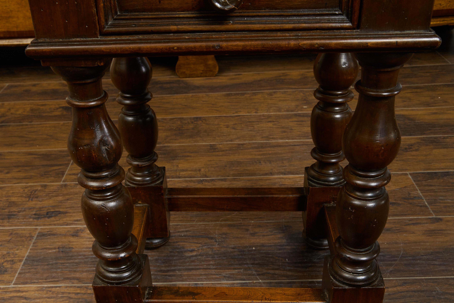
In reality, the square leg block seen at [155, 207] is 5.4 centimetres wide.
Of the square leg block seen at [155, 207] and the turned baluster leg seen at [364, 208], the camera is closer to the turned baluster leg.
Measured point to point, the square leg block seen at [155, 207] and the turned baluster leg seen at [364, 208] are 39.9 centimetres apart.
